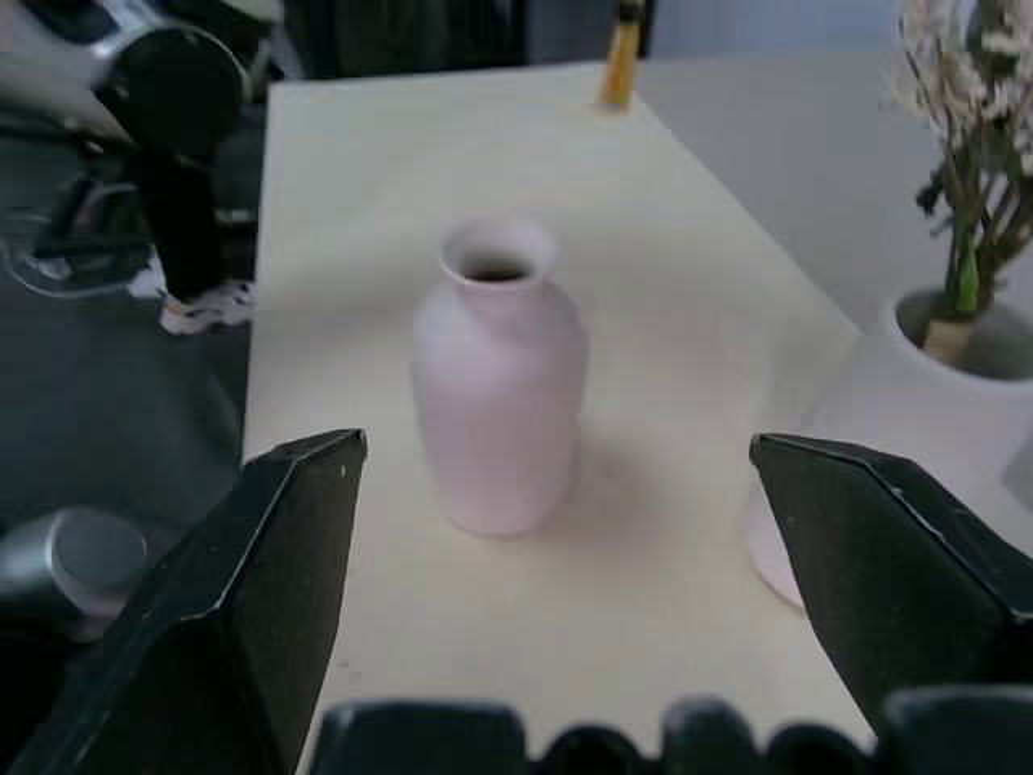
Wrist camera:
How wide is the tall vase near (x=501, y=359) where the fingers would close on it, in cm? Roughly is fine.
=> About 7 cm, judging by the image.
